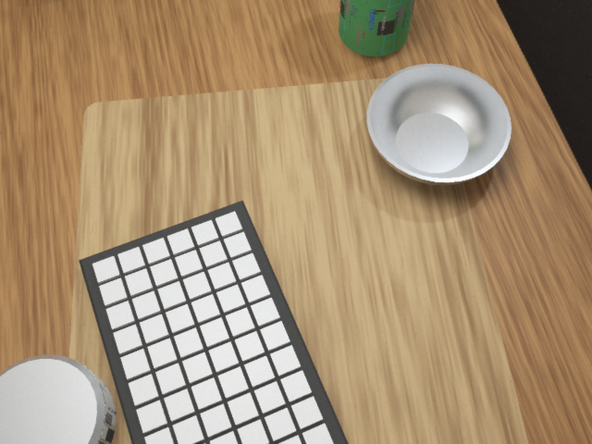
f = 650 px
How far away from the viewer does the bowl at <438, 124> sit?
548 mm
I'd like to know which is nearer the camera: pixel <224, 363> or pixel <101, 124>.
pixel <224, 363>
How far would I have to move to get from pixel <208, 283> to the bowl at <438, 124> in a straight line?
236 mm
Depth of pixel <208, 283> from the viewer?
476 mm
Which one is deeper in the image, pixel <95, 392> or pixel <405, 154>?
pixel <405, 154>
